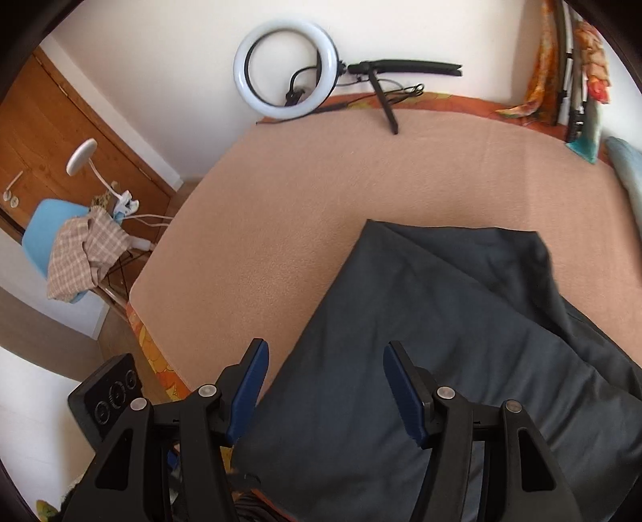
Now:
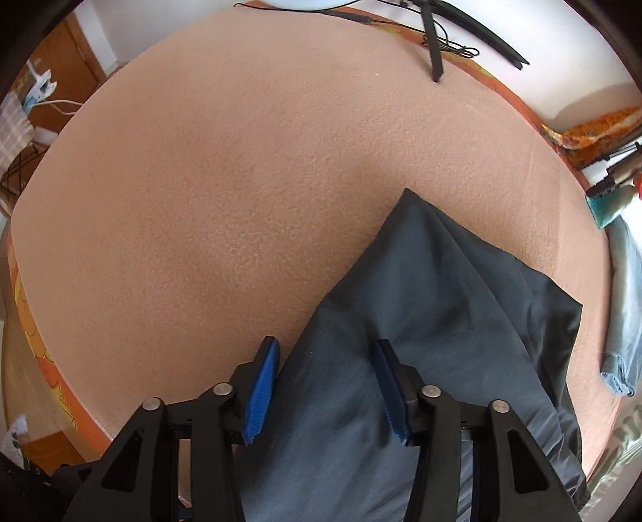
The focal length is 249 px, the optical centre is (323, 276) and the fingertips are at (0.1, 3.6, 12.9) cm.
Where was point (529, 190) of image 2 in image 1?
[485, 174]
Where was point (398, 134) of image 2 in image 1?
[369, 187]
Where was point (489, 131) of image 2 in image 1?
[440, 148]
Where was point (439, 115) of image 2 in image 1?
[398, 158]
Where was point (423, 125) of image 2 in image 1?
[386, 172]
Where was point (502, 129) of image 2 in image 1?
[453, 140]
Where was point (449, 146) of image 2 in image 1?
[405, 178]
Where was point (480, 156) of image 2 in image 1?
[431, 173]
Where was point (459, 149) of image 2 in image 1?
[413, 176]
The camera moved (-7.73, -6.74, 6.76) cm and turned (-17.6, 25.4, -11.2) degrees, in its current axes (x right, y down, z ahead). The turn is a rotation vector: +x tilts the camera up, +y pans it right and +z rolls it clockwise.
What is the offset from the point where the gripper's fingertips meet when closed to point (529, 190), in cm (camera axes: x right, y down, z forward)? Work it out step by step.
Match in image 1: (485, 174)
Lens distortion: too large to triangulate
Depth by eye ≈ 14.1 cm
Right of the camera ≈ 16.8 cm
Down from the camera ≈ -7.0 cm
From the fingertips = (right, down, depth) − fingertips = (16.8, -7.0, 14.1) − (0.1, 3.6, 12.9) = (16.7, -10.6, 1.2) cm
If I closed now, would that point be between the fingertips? no
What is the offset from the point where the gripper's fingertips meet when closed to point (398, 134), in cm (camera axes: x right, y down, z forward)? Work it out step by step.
Match in image 1: (369, 187)
Lens distortion: significant, but it mostly cancels in the depth
With the camera's turn undone = (369, 187) rotated by (17.6, -25.4, 11.2) degrees = (283, 88)
Disparity in x = 283 − 398 = -115 px
Pixels from centre = 283 − 323 = -40 px
Depth = (focal length × move right − pixels from centre × move ahead) / disparity = (249 × (-7.73) − (-40) × 6.76) / (-115) = (-1924.77 − (-270.4)) / (-115) = -1654.37 / (-115) = 14.4 cm
Right of the camera ≈ 5.1 cm
Down from the camera ≈ -9.8 cm
From the fingertips = (right, down, depth) − fingertips = (5.1, -9.8, 14.4) − (0.1, 3.6, 12.9) = (5.0, -13.4, 1.5) cm
If I closed now, would that point be between the fingertips? no
